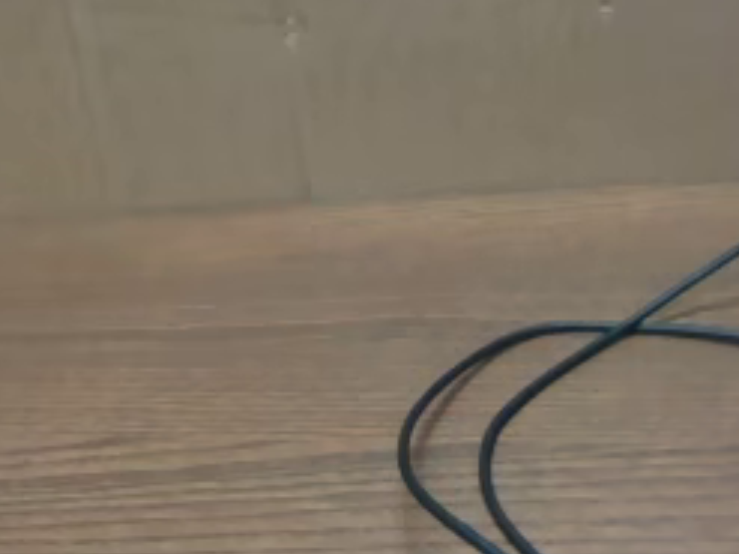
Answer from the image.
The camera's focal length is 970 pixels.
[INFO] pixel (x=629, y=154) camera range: 60.1 centimeters
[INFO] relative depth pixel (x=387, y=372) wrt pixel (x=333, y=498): 7.2 centimeters
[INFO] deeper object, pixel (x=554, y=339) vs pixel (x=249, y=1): pixel (x=249, y=1)
